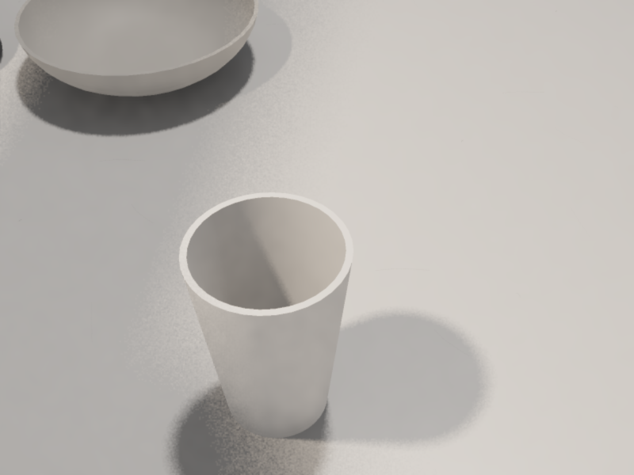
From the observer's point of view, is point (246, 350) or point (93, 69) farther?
point (93, 69)

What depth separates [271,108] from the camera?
1.894 feet

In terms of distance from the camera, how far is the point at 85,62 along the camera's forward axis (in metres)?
0.617

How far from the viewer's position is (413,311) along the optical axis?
437 millimetres

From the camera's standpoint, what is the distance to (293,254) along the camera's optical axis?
369 millimetres

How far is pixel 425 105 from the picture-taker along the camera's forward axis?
0.578m

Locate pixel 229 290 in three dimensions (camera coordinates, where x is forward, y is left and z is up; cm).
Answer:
(37.3, 4.1, -2.5)

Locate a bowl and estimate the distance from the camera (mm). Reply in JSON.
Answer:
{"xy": [133, 41], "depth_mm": 640}

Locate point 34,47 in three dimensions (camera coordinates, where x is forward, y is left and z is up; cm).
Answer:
(58.6, 20.9, 14.0)

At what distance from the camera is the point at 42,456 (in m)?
0.375

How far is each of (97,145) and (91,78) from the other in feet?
0.149

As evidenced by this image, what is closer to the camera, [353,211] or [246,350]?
[246,350]

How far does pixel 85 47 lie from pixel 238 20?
123 millimetres

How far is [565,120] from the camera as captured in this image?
563mm

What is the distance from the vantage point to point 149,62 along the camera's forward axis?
0.616m

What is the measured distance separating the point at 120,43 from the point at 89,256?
0.239 metres

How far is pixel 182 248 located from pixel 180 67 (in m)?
0.243

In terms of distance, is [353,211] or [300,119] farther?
[300,119]
